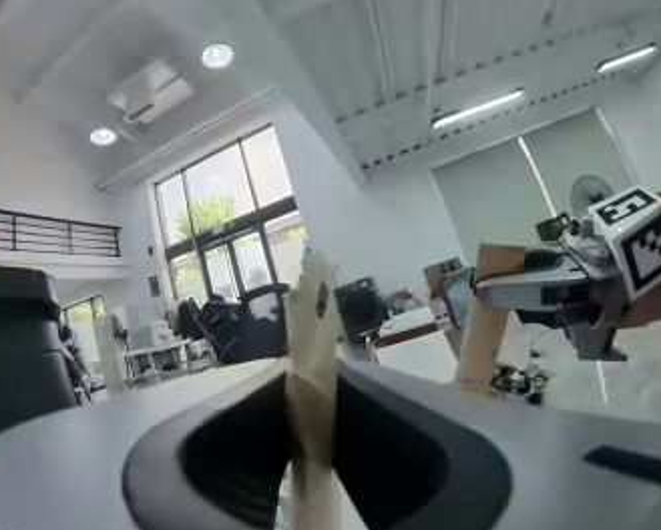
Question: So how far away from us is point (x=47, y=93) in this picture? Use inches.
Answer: Around 154.7in.

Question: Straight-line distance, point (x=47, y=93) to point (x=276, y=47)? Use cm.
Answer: approx 613.7cm

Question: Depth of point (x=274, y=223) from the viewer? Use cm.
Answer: That's 576.2cm.

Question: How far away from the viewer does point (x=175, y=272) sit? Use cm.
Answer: 625.3cm.

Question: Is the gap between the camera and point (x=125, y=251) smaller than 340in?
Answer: Yes.

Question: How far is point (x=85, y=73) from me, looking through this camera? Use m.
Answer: Roughly 4.004m from the viewpoint.

